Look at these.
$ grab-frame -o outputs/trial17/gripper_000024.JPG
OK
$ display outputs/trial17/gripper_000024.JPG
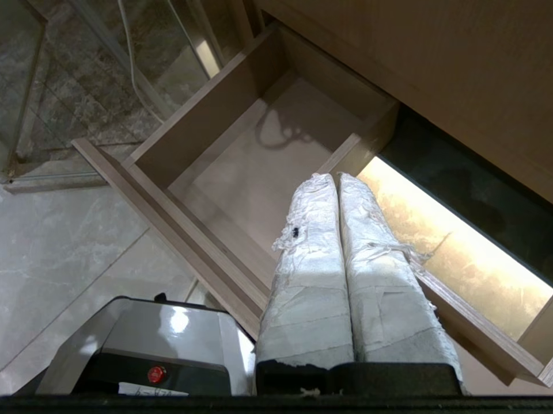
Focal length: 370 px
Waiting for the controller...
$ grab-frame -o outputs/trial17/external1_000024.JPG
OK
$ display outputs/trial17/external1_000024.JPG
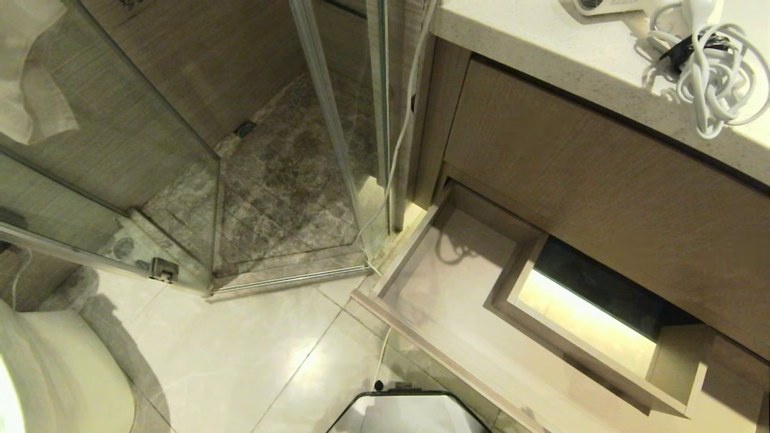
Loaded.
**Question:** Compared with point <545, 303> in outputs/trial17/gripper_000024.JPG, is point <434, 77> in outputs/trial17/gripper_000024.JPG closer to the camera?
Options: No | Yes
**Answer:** Yes

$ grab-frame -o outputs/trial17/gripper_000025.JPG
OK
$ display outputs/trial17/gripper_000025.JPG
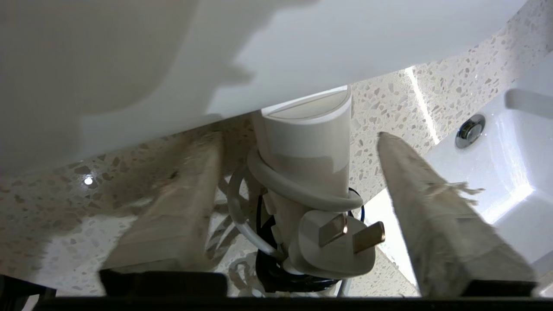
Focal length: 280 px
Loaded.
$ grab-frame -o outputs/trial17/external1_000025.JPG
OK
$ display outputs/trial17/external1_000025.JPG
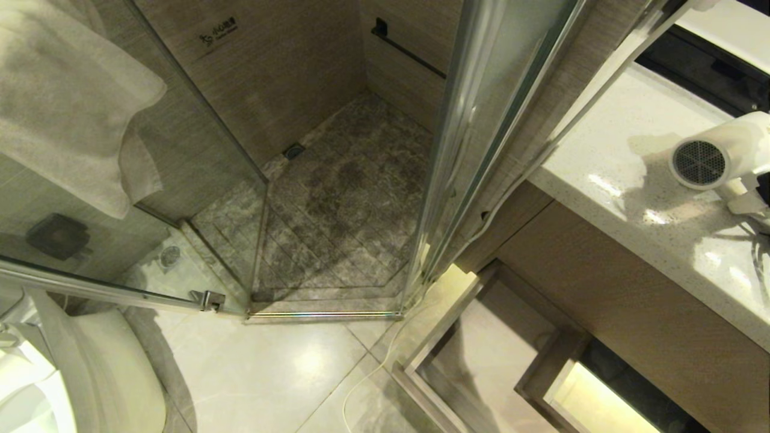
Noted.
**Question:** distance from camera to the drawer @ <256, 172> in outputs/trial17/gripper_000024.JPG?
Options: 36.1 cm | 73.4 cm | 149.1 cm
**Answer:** 73.4 cm

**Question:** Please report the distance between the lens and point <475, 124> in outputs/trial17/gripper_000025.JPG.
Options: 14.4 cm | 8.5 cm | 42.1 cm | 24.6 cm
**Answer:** 42.1 cm

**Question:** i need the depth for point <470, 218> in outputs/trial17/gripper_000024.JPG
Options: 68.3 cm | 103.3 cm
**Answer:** 68.3 cm

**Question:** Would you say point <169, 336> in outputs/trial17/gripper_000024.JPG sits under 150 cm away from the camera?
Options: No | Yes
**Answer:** Yes

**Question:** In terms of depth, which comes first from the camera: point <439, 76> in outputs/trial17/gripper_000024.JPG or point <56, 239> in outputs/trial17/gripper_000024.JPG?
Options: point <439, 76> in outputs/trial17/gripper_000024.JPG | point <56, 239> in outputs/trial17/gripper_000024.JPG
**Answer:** point <439, 76> in outputs/trial17/gripper_000024.JPG

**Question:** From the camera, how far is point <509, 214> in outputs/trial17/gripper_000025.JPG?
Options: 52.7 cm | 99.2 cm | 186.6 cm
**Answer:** 52.7 cm

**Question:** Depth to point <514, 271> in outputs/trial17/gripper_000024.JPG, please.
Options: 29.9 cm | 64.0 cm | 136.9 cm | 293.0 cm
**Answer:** 64.0 cm

